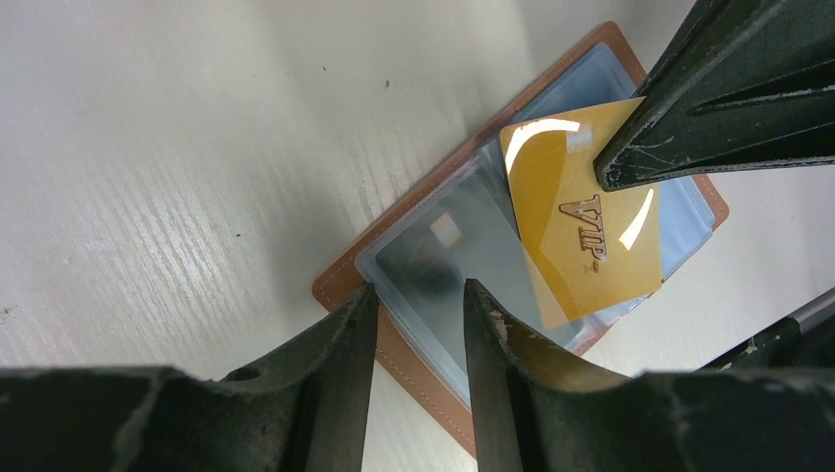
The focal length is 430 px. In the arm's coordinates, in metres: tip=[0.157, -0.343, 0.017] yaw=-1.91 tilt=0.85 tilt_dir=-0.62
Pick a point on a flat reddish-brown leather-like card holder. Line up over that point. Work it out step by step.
Flat reddish-brown leather-like card holder: at (443, 247)
Where the gripper would land: (412, 286)
Gap right in the image: about 0.012 m
Gap up in the image: about 0.014 m
Image right, in the arm's axes = (cos(yaw), sin(yaw)) = (cos(-1.91), sin(-1.91)) = (-0.333, -0.943)
Image up, in the arm's axes = (-sin(yaw), cos(yaw)) = (0.943, -0.333)
Move = gap right * image right + gap up * image up = 0.012 * (-0.333, -0.943) + 0.014 * (0.943, -0.333) = (0.009, -0.016) m
New position = tip + move = (0.157, -0.343) + (0.009, -0.016) = (0.166, -0.359) m
Length of the move = sqrt(0.009^2 + (-0.016)^2) = 0.018 m
Lined up already (within 0.02 m)? 0.018 < 0.02, so yes
